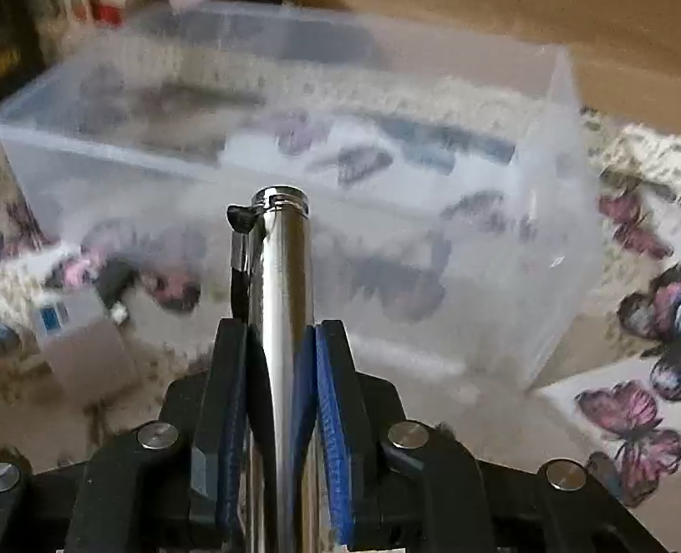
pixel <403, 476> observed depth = 8 cm
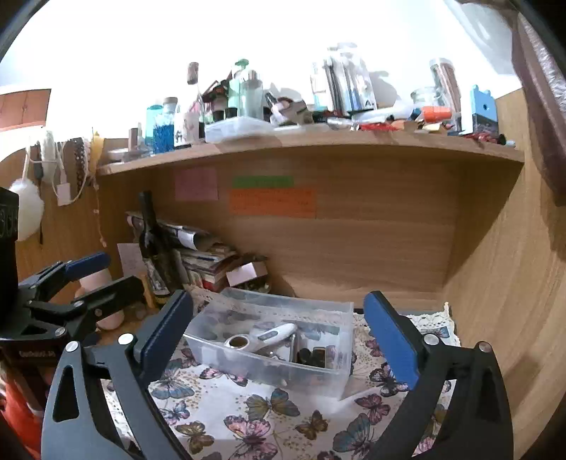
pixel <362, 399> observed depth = 23 cm
